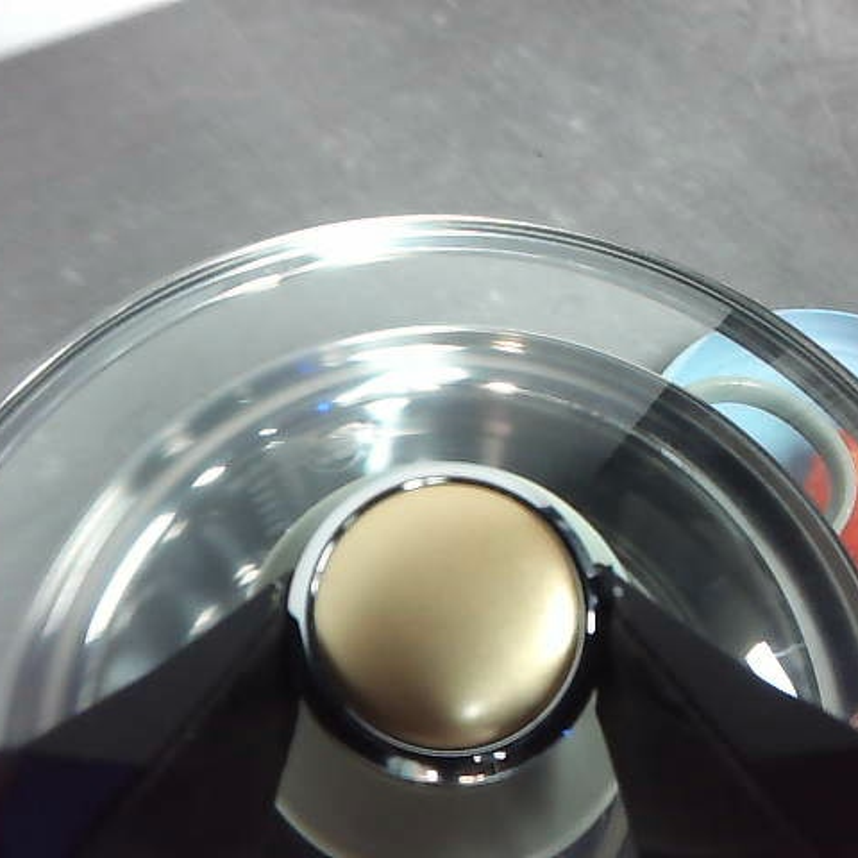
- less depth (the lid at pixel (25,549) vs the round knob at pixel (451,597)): the round knob
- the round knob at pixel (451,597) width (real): 3.6 cm
